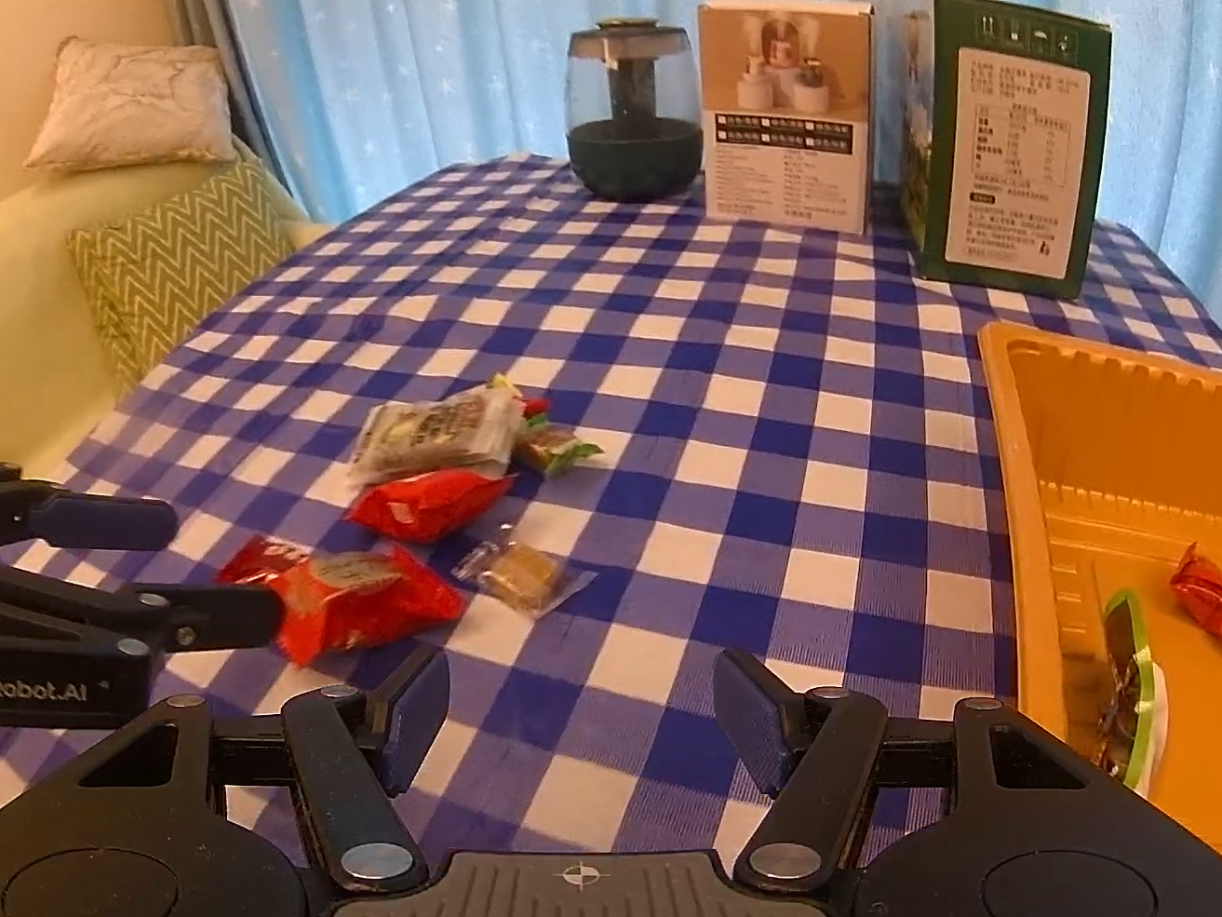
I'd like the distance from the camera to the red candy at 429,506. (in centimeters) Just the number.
26.8

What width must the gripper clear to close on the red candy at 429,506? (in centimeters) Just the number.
2.6

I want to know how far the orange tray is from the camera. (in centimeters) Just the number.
25.0

